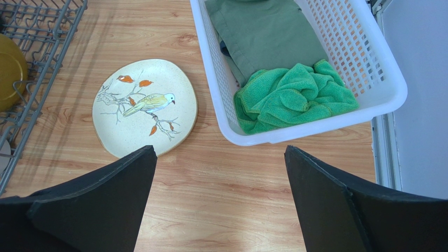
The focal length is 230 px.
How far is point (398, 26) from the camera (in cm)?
45.5
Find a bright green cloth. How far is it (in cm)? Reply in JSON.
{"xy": [287, 98], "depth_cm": 33.1}
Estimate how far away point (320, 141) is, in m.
0.399
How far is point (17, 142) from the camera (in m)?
0.447
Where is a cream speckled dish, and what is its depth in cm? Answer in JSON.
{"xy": [145, 102], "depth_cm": 43.6}
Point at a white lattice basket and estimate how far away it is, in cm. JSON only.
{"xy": [341, 19], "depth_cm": 38.7}
